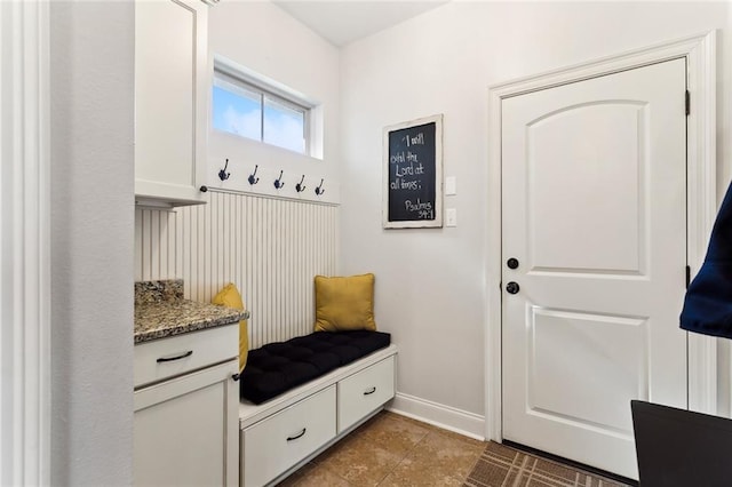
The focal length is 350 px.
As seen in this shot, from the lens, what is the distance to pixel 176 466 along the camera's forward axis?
47.9 inches

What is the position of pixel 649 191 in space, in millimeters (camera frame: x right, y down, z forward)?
(1317, -242, 1624)

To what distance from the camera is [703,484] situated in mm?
616

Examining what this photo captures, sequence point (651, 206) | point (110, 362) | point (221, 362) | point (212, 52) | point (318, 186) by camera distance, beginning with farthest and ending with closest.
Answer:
point (318, 186) → point (212, 52) → point (651, 206) → point (221, 362) → point (110, 362)

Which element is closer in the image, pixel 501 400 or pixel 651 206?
pixel 651 206

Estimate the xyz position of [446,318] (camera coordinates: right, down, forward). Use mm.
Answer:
(509, 473, 2205)

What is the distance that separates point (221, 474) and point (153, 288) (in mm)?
852

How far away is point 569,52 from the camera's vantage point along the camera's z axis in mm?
1813

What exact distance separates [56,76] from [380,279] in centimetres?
216

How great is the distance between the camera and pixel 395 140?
2418 mm

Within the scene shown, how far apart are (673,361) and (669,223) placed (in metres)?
0.62

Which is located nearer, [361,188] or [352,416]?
[352,416]

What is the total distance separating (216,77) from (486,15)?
5.35 feet

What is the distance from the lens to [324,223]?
257 cm

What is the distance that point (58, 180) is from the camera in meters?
0.44

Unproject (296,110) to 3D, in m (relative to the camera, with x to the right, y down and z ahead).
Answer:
(-0.51, -0.98, 2.56)

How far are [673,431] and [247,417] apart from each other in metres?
1.39

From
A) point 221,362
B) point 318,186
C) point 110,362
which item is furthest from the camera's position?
point 318,186

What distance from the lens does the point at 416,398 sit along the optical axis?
2312mm

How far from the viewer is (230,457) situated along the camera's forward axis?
1.39 metres

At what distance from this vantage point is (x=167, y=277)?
1.70m

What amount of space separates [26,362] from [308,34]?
2.64m
